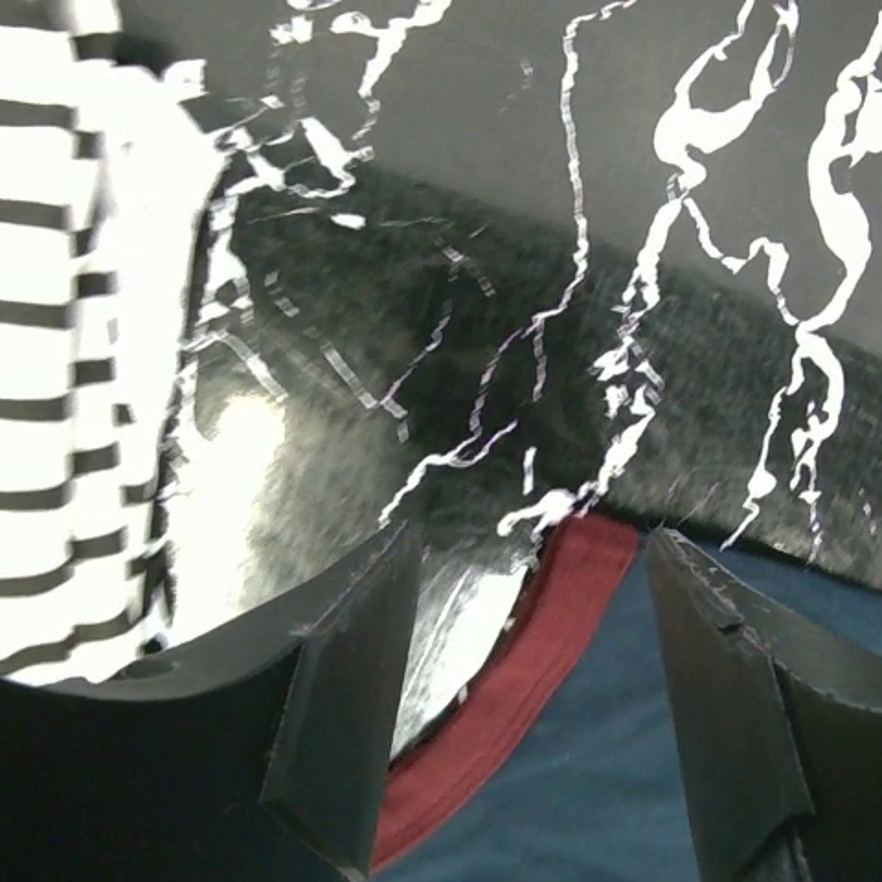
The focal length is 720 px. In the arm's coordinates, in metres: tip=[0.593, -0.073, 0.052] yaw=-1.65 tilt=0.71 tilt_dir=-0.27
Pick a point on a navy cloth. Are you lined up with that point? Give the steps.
Navy cloth: pixel (583, 807)
Where the gripper would land if lowered vertically: (511, 499)
Offset right in the image ~ 0.021 m
Offset up in the image ~ -0.093 m
Image right, in the arm's axes = (cos(yaw), sin(yaw)) = (cos(-1.65), sin(-1.65)) = (-0.079, -0.997)
Image up, in the arm's axes = (-sin(yaw), cos(yaw)) = (0.997, -0.079)
Move = offset right * image right + offset up * image up = 0.021 * (-0.079, -0.997) + (-0.093) * (0.997, -0.079) = (-0.094, -0.014) m
New position = tip + move = (0.593, -0.073) + (-0.094, -0.014) = (0.499, -0.087) m
Length of the move = sqrt((-0.094)**2 + (-0.014)**2) = 0.095 m
Lined up (within 0.02 m)? 0.095 >= 0.02, so no
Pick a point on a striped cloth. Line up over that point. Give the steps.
Striped cloth: pixel (85, 175)
Where the gripper would land if lowered vertically: (511, 499)
Offset right in the image ~ -0.088 m
Offset up in the image ~ 0.072 m
Image right, in the arm's axes = (cos(yaw), sin(yaw)) = (cos(-1.65), sin(-1.65)) = (-0.079, -0.997)
Image up, in the arm's axes = (-sin(yaw), cos(yaw)) = (0.997, -0.079)
Move = offset right * image right + offset up * image up = -0.088 * (-0.079, -0.997) + 0.072 * (0.997, -0.079) = (0.079, 0.082) m
New position = tip + move = (0.593, -0.073) + (0.079, 0.082) = (0.672, 0.009) m
Length of the move = sqrt(0.079**2 + 0.082**2) = 0.114 m
Lined up already (within 0.02 m)? 0.114 >= 0.02, so no
